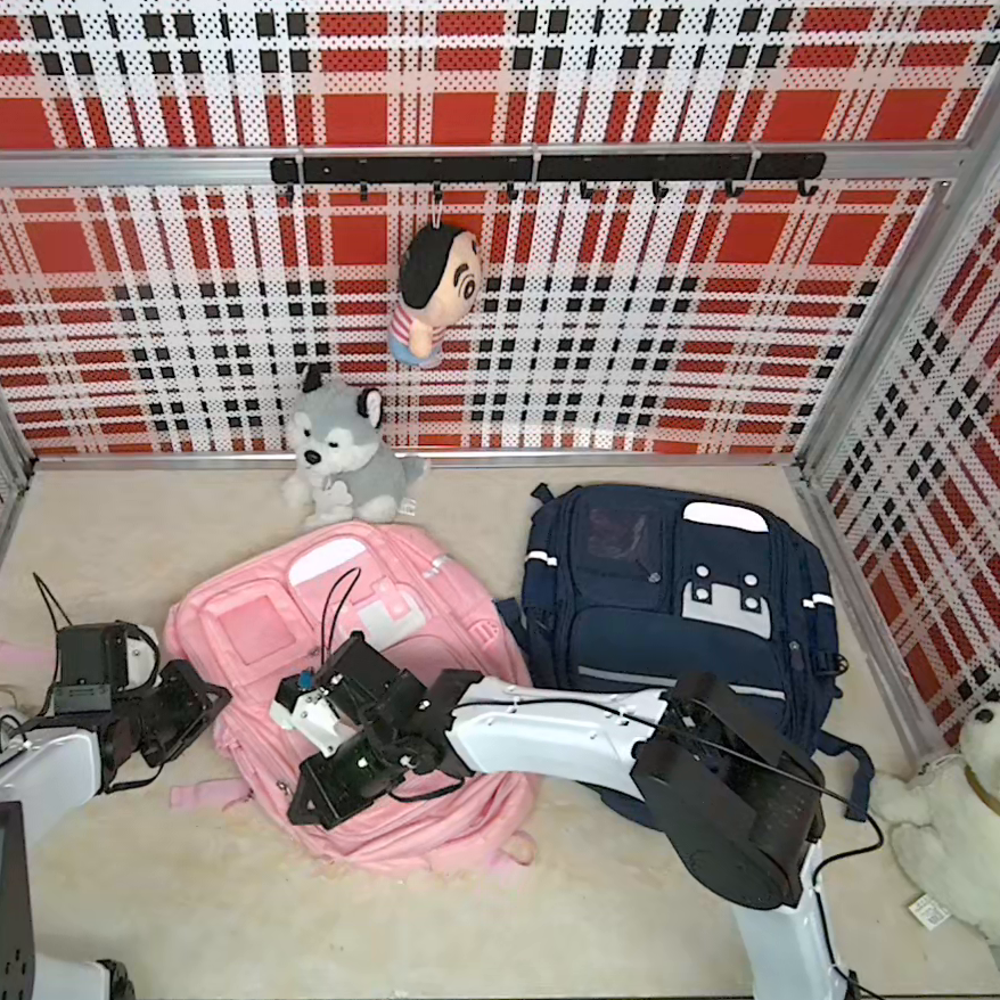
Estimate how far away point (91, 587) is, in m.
1.10
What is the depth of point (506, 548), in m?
1.14
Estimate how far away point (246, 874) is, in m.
0.86
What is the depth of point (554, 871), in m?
0.86
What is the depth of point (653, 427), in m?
1.26
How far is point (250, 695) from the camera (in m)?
0.91
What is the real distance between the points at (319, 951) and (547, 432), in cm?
80.0
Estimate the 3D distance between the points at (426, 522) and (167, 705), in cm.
47.2
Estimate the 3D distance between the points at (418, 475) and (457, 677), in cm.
52.1
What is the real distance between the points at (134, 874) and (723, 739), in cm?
61.3
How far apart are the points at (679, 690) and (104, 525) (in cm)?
86.0
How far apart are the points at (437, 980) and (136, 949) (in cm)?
29.5
